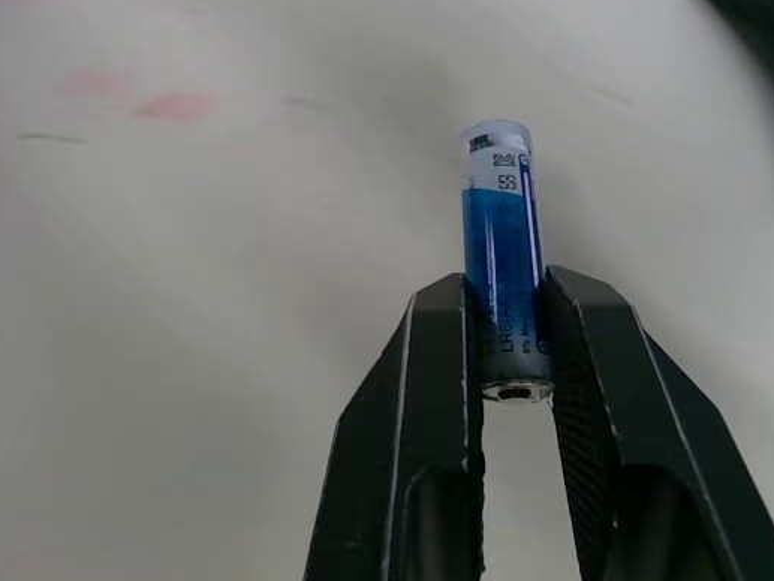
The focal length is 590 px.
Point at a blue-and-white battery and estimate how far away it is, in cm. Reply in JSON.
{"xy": [503, 250], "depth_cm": 9.7}
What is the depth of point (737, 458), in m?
0.061
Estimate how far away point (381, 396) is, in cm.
6.6
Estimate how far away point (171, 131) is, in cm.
14.1
